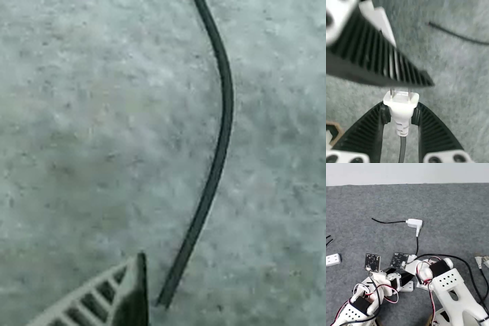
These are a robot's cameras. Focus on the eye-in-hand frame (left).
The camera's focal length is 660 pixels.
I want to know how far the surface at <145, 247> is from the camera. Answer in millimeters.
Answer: It's about 187 millimetres away.
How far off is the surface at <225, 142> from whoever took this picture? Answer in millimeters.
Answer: 210 millimetres from the camera.
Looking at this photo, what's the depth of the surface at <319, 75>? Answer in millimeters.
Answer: Roughly 243 millimetres from the viewpoint.
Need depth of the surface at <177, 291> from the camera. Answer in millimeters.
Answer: 184 millimetres from the camera.
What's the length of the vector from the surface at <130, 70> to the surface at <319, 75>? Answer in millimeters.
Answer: About 74 millimetres.
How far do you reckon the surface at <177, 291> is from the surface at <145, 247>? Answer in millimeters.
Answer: I'd say 15 millimetres.
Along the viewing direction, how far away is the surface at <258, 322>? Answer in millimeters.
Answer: Roughly 187 millimetres from the viewpoint.
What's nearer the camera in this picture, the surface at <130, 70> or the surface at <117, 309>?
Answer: Looks like the surface at <117, 309>.
